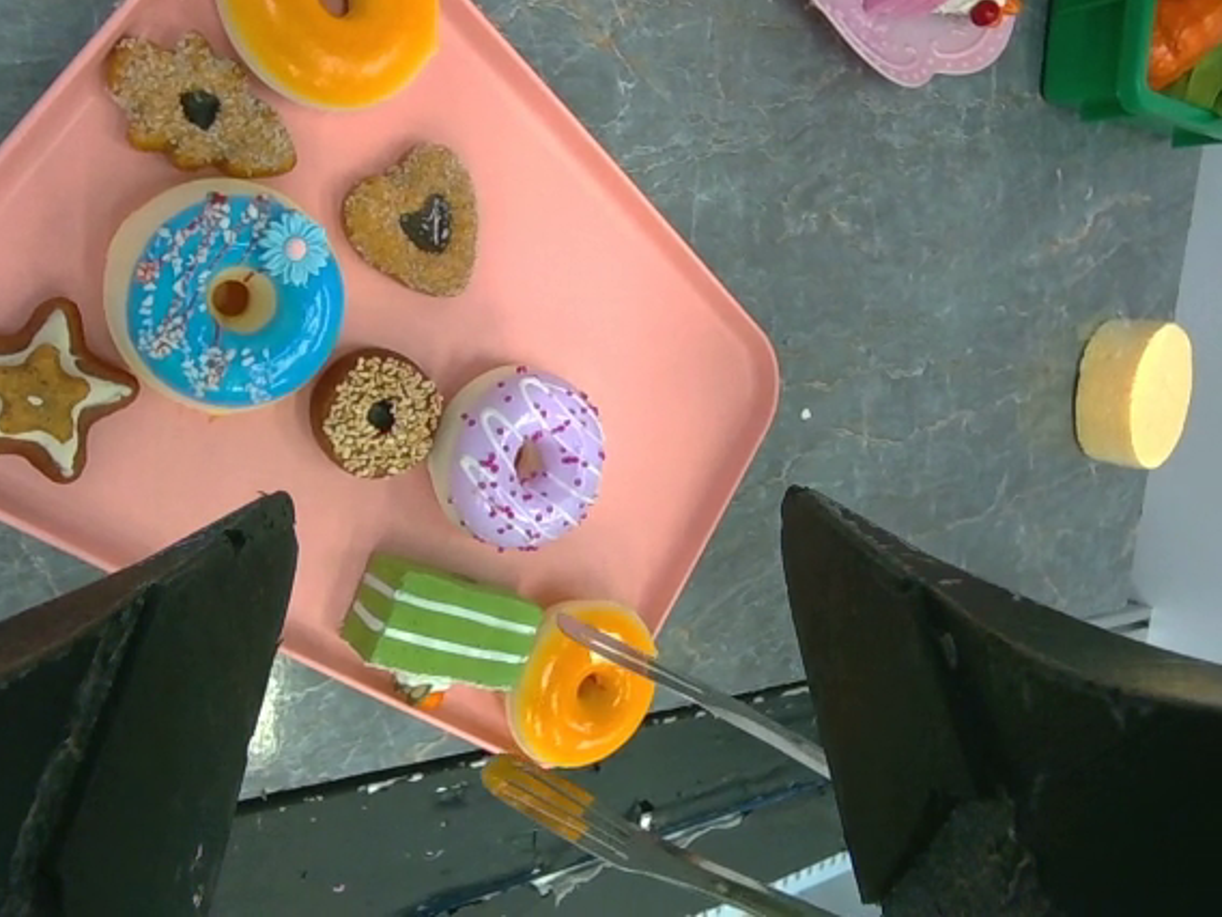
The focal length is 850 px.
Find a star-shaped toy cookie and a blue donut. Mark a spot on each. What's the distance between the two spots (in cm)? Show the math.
Star-shaped toy cookie: pixel (33, 388), depth ≈ 22.9 cm
Blue donut: pixel (220, 280), depth ≈ 25.0 cm
Difference across the image ≈ 5.4 cm
Depth difference = 25.0 - 22.9 = 2.1 cm
Straight-line distance = sqrt(difference across the image^2 + depth difference^2) = sqrt(5.4^2 + 2.1^2) = 5.8 cm
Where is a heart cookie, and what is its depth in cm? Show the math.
Location: (407, 216)
Opposite edges: (386, 171), (461, 288)
Size in pixels = sqrt((461 - 386)^2 + (288 - 171)^2) = 139 px
True size ≈ 4.8 cm
Distance from the camera = focal length * true size / size in pixels = 850 * 4.8 / 139 = 29.4 cm
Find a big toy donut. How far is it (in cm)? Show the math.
Location: (517, 455)
Opposite edges: (489, 543), (549, 375)
Size in pixels = sqrt((549 - 489)^2 + (543 - 375)^2) = 178 px
True size ≈ 6.5 cm
Distance from the camera = focal length * true size / size in pixels = 850 * 6.5 / 178 = 31.0 cm
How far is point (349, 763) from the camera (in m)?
0.319
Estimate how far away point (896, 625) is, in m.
0.099
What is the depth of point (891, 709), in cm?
10.0
